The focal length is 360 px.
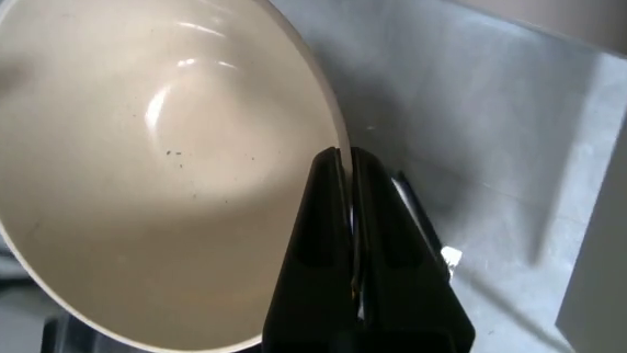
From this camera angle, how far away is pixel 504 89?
0.585m

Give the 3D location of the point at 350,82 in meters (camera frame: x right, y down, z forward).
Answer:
(0.068, -0.171, 0.650)

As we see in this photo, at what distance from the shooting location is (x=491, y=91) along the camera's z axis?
0.591 m

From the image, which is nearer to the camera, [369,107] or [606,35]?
[606,35]

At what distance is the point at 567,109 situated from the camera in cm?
56.9

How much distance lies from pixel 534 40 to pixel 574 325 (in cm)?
43.1

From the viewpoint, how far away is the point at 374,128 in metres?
0.661

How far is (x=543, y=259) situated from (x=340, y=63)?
20.39 inches

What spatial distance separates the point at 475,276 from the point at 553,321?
0.167 metres

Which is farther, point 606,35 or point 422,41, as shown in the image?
point 422,41

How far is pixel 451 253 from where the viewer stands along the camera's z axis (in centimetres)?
70.1

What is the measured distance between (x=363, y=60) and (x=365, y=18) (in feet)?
0.235

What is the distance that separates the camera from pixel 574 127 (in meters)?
0.574

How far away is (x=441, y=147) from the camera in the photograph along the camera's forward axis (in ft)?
2.100

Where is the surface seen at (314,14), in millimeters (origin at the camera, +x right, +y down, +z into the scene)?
(2, -289, 634)

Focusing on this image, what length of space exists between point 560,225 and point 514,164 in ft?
0.453

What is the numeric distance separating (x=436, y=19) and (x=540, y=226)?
40.9 centimetres

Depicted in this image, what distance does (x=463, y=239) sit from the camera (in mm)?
684

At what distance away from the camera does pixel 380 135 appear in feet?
2.172

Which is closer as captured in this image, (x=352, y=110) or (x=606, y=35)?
(x=606, y=35)

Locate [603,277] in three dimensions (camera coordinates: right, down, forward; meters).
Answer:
(0.379, 0.133, 0.462)
